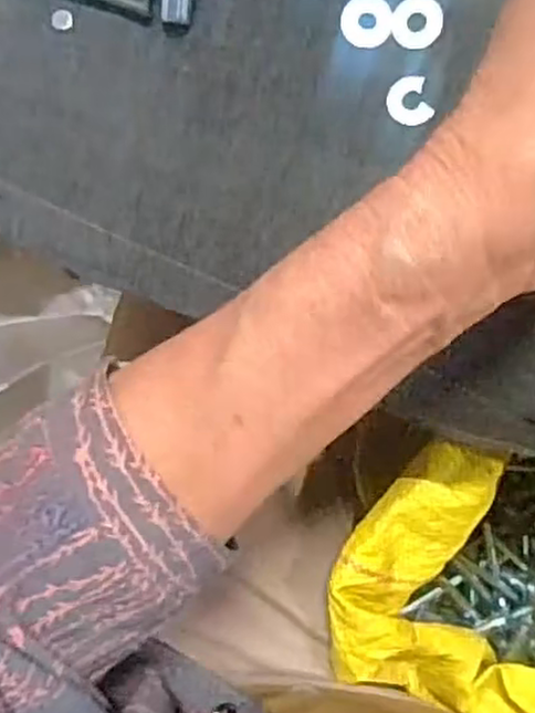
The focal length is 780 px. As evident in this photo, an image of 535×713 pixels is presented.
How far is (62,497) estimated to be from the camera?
224 millimetres

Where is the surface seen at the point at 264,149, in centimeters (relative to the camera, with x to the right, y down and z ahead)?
(-0.1, -7.9, 30.3)

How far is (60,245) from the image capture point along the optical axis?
30.9 centimetres

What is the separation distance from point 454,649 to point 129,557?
9.36 inches

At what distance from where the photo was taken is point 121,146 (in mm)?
308

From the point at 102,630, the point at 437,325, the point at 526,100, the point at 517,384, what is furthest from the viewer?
the point at 517,384

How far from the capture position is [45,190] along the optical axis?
30.7 cm

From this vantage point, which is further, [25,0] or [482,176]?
[25,0]

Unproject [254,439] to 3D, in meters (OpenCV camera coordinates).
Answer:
(-0.004, 0.024, 0.228)

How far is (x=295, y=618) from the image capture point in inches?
14.86

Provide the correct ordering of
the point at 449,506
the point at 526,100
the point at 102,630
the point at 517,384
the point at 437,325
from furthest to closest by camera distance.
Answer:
1. the point at 449,506
2. the point at 517,384
3. the point at 102,630
4. the point at 437,325
5. the point at 526,100

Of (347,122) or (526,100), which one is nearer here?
(526,100)

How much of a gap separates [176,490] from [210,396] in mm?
31

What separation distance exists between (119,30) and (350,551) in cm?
24.6

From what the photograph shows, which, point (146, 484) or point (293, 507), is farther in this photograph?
point (293, 507)

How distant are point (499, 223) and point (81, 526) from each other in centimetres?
14.1

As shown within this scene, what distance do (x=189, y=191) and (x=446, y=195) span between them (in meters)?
0.131

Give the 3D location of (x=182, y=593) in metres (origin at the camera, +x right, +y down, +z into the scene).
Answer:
(-0.028, 0.079, 0.257)

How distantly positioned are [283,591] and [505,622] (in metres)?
0.209

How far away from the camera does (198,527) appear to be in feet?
0.780

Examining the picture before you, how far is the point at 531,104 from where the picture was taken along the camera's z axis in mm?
187

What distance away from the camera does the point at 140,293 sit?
306 mm

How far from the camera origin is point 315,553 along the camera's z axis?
0.393 m
